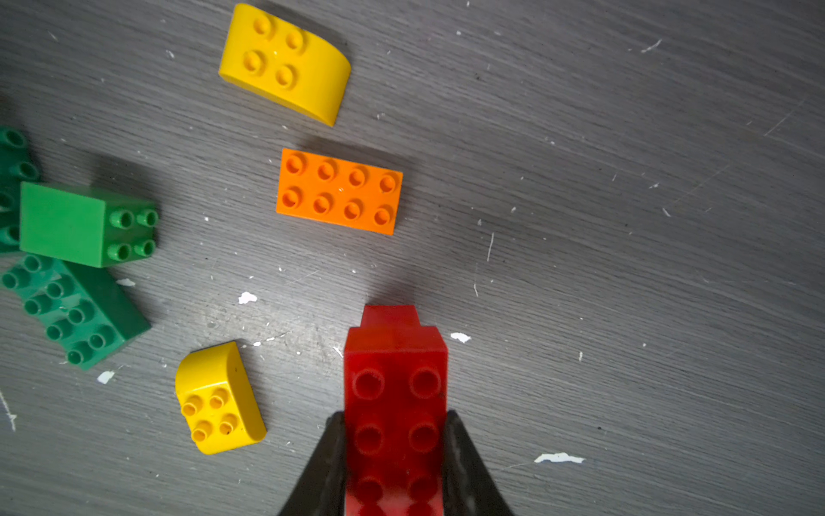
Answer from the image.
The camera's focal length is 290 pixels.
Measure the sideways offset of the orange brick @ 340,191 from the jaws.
3.1 centimetres left
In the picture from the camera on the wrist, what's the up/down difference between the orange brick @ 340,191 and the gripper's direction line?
5.1 centimetres up
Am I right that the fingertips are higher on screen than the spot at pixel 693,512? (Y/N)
Y
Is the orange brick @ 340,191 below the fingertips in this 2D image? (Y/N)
N
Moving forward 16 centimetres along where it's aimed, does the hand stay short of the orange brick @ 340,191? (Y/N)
N
